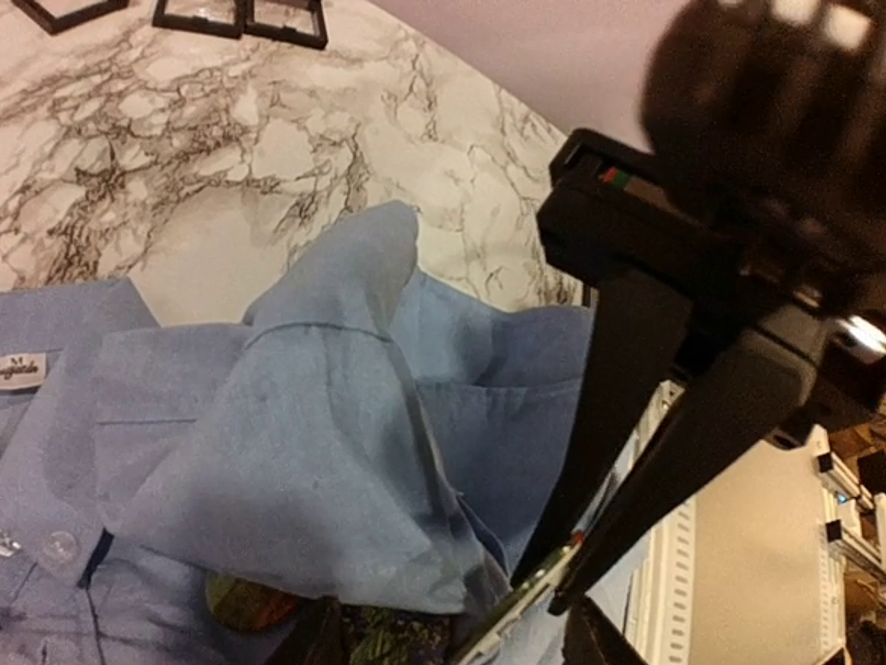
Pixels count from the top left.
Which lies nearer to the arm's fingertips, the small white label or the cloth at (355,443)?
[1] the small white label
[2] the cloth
[2]
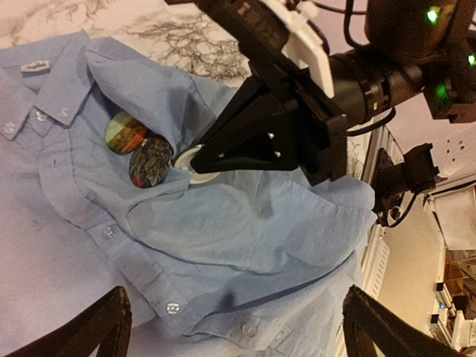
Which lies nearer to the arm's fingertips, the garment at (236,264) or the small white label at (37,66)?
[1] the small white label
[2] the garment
[2]
